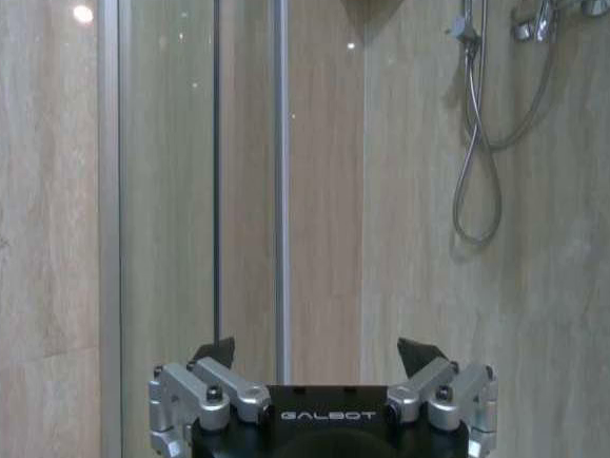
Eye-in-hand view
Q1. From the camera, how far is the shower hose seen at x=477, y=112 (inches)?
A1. 37.4 inches.

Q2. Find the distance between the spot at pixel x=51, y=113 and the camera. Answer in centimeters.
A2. 59.3 centimeters.

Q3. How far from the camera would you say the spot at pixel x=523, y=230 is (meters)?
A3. 0.876 meters.

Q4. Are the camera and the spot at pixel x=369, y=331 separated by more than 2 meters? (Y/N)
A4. N.

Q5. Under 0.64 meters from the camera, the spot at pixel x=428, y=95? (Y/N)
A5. N.

